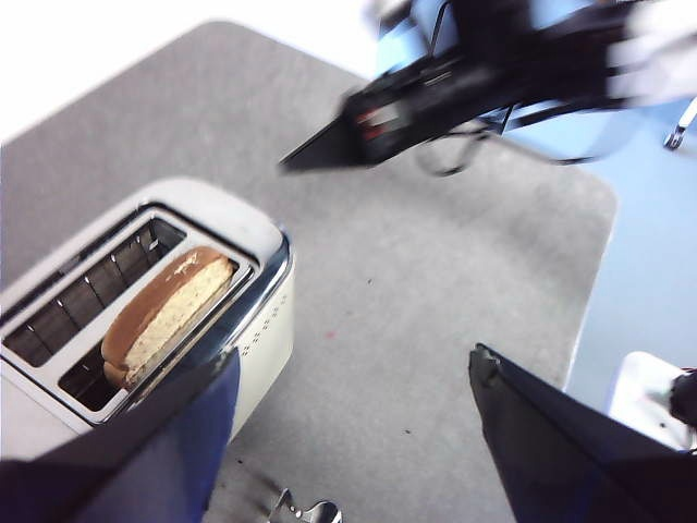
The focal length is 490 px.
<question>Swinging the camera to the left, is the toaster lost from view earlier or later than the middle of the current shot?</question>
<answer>Later</answer>
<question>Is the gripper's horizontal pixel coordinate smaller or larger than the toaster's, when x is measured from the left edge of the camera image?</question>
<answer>Larger</answer>
